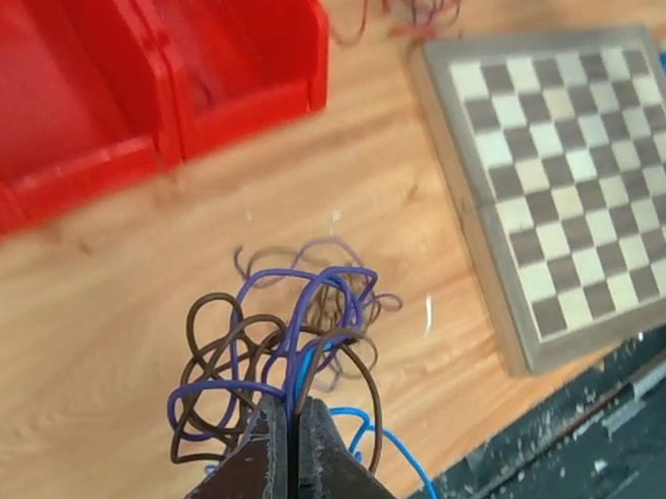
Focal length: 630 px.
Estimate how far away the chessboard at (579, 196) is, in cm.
56.3
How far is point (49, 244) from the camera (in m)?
0.396
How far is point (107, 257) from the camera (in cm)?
40.9
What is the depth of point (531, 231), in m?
0.520
